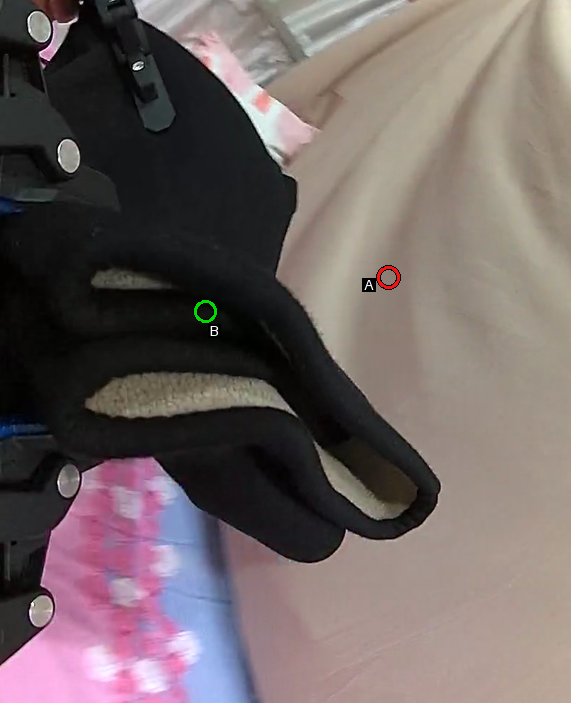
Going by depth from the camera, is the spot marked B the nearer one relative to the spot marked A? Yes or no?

yes

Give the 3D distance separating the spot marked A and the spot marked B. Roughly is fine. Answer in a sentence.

The Euclidean distance from the spot marked A to the spot marked B measures 39 cm.

